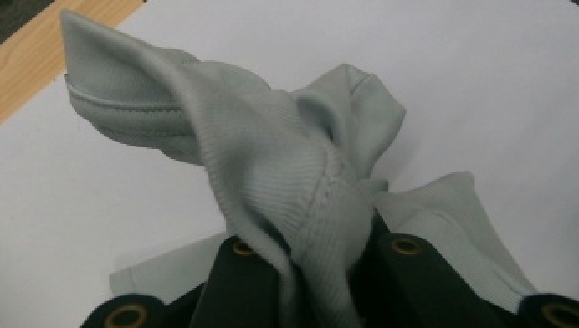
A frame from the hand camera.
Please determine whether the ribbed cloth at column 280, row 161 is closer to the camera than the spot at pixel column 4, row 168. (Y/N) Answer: Y.
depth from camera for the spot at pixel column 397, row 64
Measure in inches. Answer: Approximately 13.3 inches.
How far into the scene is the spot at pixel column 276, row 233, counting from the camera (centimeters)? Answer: Maybe 7.9 centimeters.
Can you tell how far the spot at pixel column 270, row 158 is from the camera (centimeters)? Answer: I'd say 7.9 centimeters.
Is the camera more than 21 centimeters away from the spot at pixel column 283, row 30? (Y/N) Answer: Y.
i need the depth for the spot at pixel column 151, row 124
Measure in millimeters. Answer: 92 millimeters from the camera.
